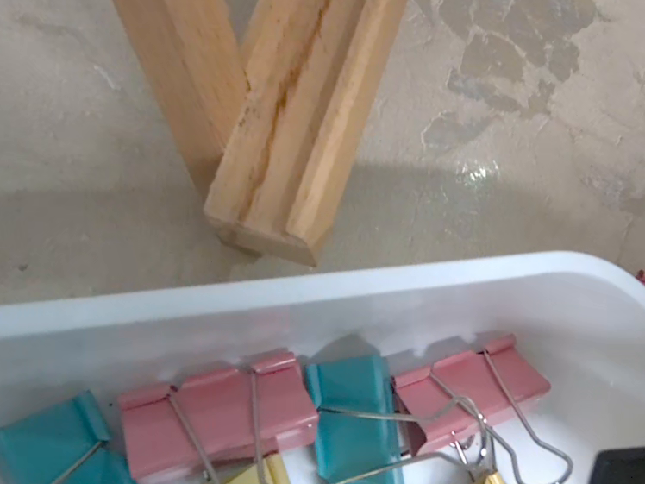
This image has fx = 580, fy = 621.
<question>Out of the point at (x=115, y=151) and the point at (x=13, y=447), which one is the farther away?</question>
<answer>point at (x=115, y=151)</answer>
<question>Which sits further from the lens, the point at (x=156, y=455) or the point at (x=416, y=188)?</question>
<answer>point at (x=416, y=188)</answer>
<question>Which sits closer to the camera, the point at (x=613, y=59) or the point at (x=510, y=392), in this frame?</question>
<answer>point at (x=510, y=392)</answer>
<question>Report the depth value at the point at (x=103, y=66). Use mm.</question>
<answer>200</answer>
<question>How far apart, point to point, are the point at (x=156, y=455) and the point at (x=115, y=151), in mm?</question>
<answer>86</answer>
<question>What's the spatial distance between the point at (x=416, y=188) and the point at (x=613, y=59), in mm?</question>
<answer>119</answer>
